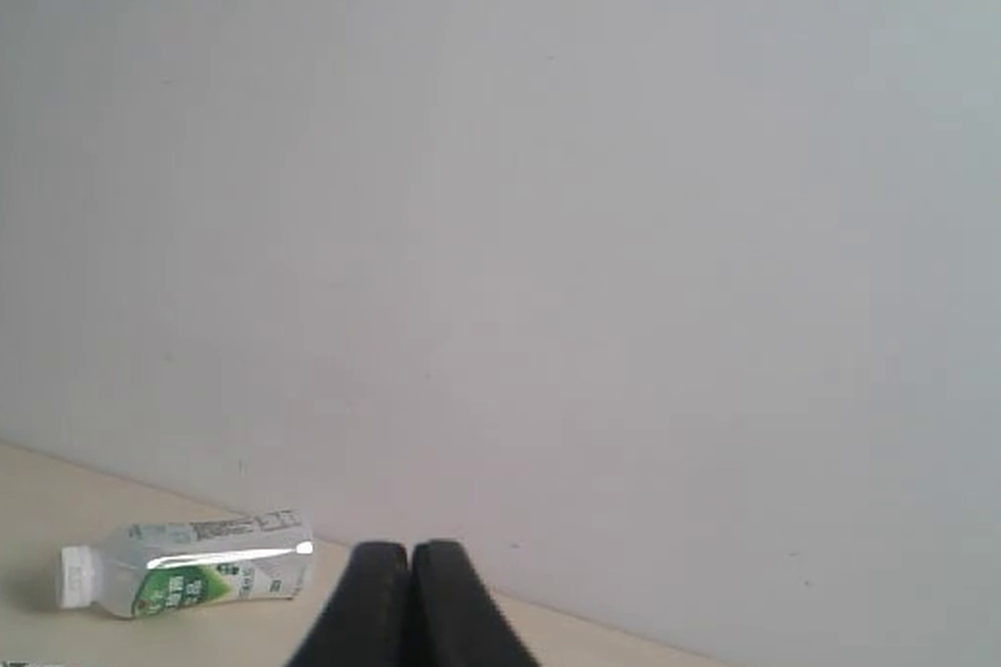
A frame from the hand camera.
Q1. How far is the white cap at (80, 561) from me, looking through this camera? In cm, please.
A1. About 63.3 centimeters from the camera.

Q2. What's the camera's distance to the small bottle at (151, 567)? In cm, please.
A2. The small bottle at (151, 567) sits about 63.7 centimeters away.

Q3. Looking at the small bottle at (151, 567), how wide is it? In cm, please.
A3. I'd put it at 5.6 centimeters.

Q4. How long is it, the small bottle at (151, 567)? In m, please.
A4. 0.175 meters or so.

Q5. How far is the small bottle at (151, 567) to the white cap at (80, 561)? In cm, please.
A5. 4.6 centimeters or so.

